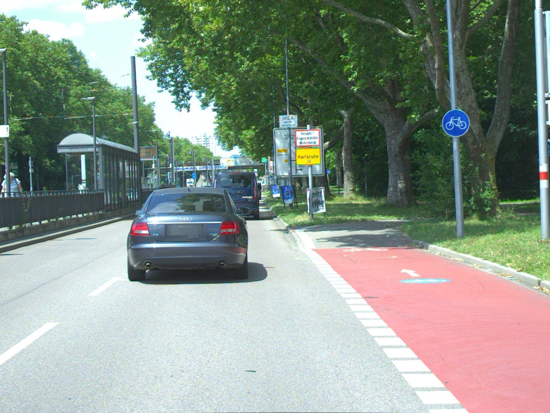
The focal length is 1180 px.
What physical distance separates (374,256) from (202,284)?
6744mm

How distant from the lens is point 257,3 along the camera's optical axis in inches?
1243

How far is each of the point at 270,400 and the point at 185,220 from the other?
876 cm

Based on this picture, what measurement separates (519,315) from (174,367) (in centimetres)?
493

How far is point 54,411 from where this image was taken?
25.5 feet

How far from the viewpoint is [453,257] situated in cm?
2253

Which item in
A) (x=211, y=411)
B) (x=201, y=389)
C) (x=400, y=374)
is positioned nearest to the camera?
(x=211, y=411)

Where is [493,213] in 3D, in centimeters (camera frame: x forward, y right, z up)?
(3241, 602, -19)

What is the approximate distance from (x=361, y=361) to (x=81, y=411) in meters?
2.86

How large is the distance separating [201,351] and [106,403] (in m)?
2.58

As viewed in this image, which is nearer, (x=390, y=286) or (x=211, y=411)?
(x=211, y=411)

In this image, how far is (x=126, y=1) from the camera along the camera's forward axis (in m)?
49.0

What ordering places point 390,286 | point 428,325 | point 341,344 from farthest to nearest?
point 390,286
point 428,325
point 341,344

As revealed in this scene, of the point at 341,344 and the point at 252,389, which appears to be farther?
the point at 341,344

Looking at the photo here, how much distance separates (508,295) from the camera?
1517cm

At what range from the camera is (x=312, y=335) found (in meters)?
11.4

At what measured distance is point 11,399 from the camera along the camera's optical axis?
27.7 ft

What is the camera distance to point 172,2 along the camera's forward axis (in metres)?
50.6

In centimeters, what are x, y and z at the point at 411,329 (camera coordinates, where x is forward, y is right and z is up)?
(1203, 140, -125)

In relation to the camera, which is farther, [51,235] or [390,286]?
[51,235]

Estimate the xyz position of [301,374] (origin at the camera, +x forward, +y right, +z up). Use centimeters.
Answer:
(922, 21, -131)

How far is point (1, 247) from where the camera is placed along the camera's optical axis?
82.2 feet

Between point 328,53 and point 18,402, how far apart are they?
143 feet
